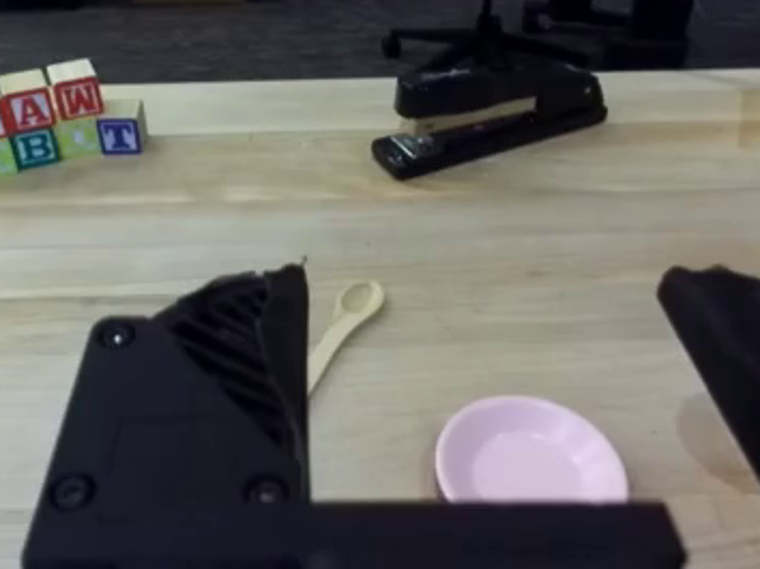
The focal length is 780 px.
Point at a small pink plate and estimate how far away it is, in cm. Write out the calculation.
Position in the image: (531, 458)
Opposite edges: (434, 448), (612, 448)
Apparent size = 612 - 434 = 178 px
True size ≈ 7.7 cm
Distance = focal length × true size / apparent size = 780 × 7.7 / 178 = 33.7 cm
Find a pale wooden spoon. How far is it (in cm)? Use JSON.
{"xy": [344, 331], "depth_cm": 41.4}
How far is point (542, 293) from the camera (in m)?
0.439
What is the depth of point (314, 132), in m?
0.590
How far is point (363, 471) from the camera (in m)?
0.347
